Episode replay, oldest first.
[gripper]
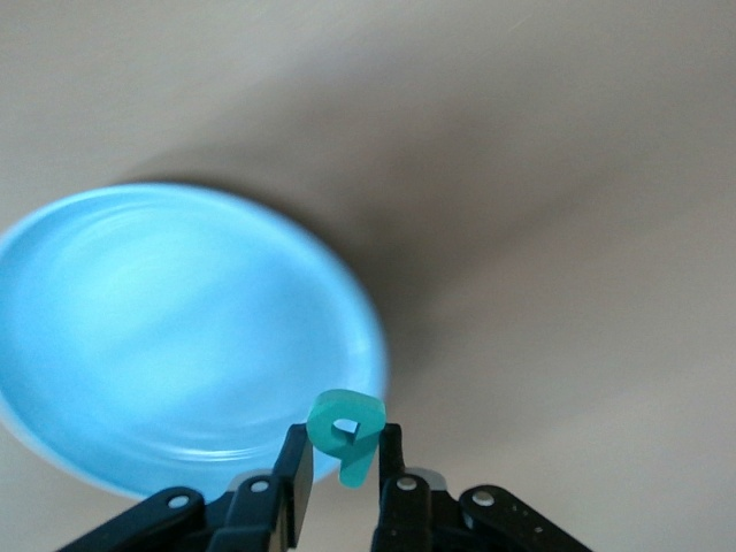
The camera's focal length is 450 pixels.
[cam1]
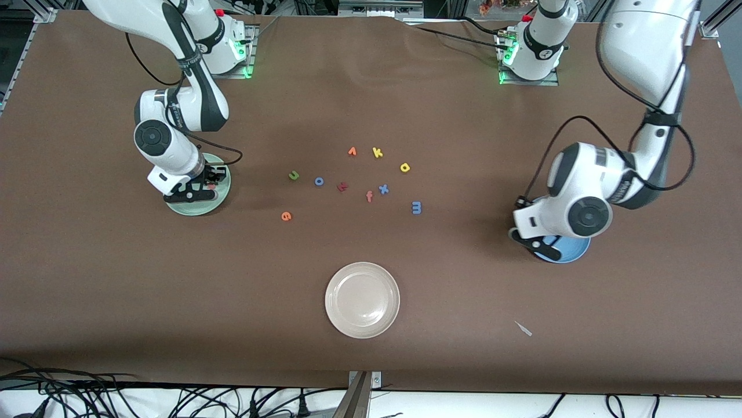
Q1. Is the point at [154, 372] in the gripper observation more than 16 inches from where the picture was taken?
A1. no

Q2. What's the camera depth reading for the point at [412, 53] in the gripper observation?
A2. Close to 7.3 inches.

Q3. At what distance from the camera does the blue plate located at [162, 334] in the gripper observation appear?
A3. The camera is 9.1 inches from the blue plate located at [162, 334] in the gripper observation.

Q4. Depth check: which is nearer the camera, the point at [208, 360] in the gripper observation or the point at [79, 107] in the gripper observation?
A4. That would be the point at [79, 107] in the gripper observation.

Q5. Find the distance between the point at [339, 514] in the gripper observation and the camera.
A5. Somewhere near 12.0 inches.

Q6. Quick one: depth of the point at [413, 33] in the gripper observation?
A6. It's 7.2 inches away.

